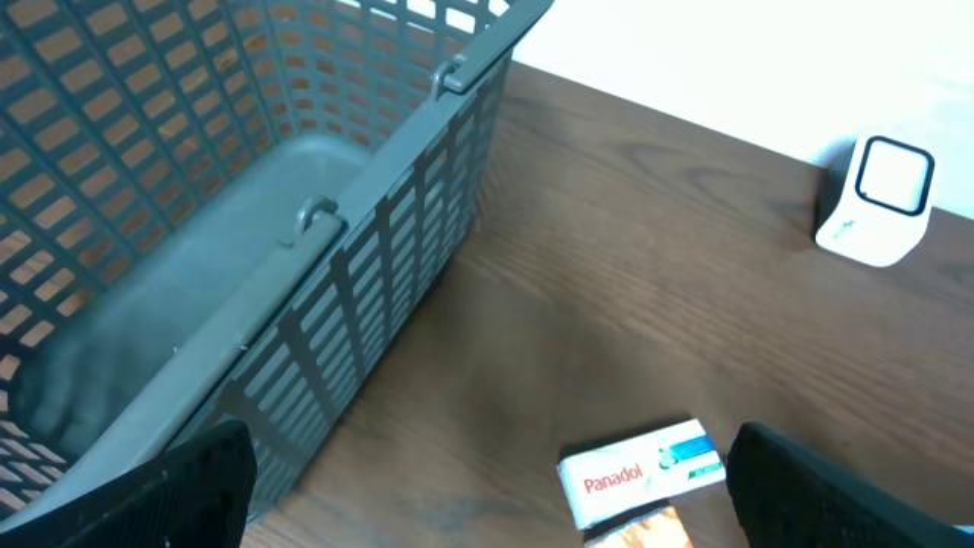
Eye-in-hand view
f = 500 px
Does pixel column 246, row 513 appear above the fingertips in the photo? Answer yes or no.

no

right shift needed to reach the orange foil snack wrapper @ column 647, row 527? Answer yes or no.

yes

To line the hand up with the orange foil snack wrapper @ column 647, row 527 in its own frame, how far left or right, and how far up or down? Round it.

right: 12 cm, then down: 26 cm

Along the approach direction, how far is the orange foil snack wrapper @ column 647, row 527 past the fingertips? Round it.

approximately 18 cm

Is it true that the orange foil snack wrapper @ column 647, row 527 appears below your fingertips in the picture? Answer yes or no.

yes

